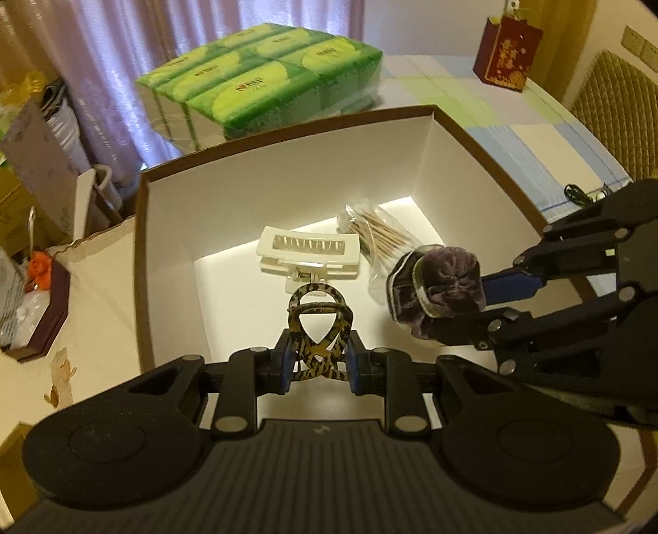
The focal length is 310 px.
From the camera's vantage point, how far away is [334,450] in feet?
0.175

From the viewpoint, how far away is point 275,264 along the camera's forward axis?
0.877ft

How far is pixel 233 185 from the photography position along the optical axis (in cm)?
22.4

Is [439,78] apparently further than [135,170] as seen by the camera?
No

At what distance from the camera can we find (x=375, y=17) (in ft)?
3.314

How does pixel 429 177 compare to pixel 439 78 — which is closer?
pixel 429 177

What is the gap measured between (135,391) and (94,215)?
3.804 ft

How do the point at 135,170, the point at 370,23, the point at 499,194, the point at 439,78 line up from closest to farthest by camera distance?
the point at 499,194 → the point at 439,78 → the point at 370,23 → the point at 135,170

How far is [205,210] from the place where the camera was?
232 mm

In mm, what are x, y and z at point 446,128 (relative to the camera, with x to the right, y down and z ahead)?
(103, -113, 226)

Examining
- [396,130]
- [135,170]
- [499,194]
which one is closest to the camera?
[499,194]

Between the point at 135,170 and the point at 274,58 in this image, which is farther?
the point at 135,170

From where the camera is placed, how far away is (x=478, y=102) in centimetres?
45.3

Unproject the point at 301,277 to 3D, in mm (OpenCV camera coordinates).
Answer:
(-18, 12, 255)

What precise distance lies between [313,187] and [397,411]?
8.63 inches

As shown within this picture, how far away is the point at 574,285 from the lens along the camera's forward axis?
5.71 inches

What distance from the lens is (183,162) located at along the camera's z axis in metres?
0.191

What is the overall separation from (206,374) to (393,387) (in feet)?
0.185

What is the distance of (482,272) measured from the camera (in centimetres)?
24.4

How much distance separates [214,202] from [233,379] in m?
0.182

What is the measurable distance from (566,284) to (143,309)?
0.249m

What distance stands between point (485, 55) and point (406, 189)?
458mm

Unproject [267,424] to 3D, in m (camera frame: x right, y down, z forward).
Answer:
(-0.012, 0.036, 0.061)
